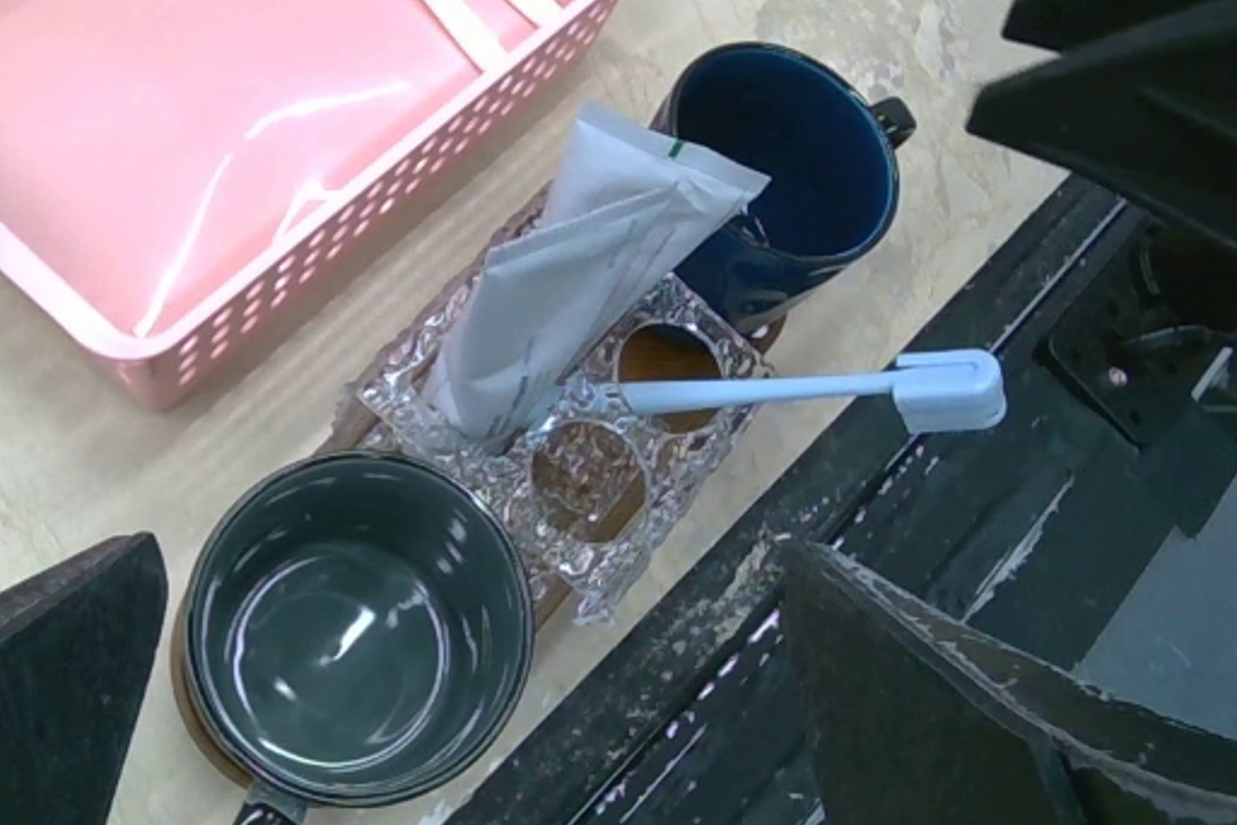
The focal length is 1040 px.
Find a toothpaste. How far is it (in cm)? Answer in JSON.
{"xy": [560, 276], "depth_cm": 24.5}
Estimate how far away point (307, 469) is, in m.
0.278
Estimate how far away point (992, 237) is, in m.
0.525
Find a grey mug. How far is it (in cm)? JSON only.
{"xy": [355, 625], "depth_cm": 34.3}
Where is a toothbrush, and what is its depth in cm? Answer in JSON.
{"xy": [789, 387], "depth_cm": 30.6}
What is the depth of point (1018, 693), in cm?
8.8
